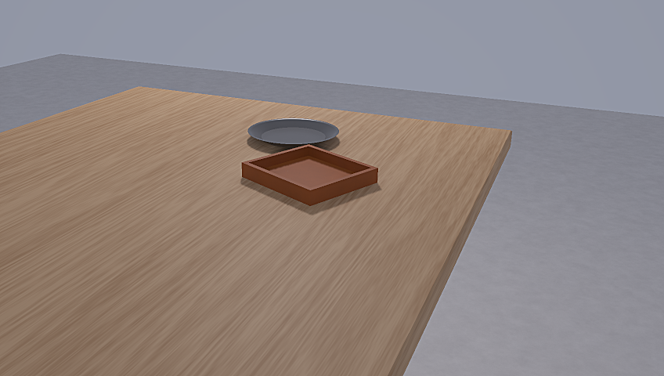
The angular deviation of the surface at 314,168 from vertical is 90 deg.
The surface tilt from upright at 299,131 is 89 deg.
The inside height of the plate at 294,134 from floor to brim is 10 millimetres.
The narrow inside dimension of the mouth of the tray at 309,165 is 104 millimetres.
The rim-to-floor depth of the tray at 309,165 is 14 millimetres.
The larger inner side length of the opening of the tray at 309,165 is 117 millimetres.
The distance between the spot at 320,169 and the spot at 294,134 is 171 millimetres.
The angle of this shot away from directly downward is 69 deg.
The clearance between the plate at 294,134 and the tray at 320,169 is 25 millimetres.
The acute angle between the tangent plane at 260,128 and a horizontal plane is 28 deg.
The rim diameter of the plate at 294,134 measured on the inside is 132 millimetres.
